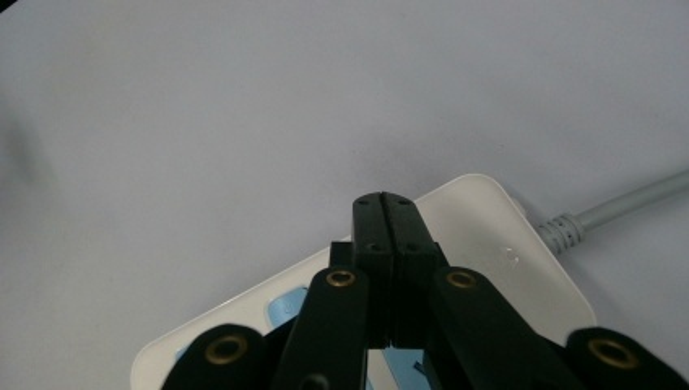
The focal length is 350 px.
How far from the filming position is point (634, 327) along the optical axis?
0.421ft

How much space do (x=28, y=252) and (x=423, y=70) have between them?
26.9cm

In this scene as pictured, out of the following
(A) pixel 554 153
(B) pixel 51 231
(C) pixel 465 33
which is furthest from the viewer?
(B) pixel 51 231

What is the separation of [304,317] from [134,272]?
177 mm

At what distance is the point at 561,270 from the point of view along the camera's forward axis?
117 millimetres

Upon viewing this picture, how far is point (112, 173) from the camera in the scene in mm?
229

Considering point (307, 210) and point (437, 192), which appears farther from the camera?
point (307, 210)

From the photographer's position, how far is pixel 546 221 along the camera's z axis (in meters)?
0.140

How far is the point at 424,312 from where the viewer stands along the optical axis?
75mm

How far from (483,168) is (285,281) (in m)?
0.102

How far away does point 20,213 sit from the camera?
9.44 inches

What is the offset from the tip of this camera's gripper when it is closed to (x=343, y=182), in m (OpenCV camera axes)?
(-0.009, -0.013, 0.069)

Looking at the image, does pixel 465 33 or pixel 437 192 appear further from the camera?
pixel 465 33

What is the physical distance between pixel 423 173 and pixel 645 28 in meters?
0.124

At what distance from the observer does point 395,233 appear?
0.264 ft

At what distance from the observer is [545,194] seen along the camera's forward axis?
0.501 feet

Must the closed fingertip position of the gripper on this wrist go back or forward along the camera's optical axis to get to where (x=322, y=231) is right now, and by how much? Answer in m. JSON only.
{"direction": "forward", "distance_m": 0.062}

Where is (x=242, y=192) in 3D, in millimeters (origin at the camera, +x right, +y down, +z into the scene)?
(-56, -1, 196)

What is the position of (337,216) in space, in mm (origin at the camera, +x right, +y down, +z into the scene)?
(-3, 11, 175)

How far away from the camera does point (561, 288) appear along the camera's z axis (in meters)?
0.115

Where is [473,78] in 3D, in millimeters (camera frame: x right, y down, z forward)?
(67, -60, 182)

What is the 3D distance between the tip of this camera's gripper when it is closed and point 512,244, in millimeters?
53

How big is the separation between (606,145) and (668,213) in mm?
35

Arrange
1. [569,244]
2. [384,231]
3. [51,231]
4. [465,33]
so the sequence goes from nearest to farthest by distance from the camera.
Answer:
[384,231]
[569,244]
[465,33]
[51,231]

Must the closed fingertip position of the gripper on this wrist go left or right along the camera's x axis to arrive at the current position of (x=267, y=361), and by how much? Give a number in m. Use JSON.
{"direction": "left", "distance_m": 0.021}

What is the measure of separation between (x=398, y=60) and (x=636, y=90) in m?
0.112

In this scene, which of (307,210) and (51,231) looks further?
(51,231)
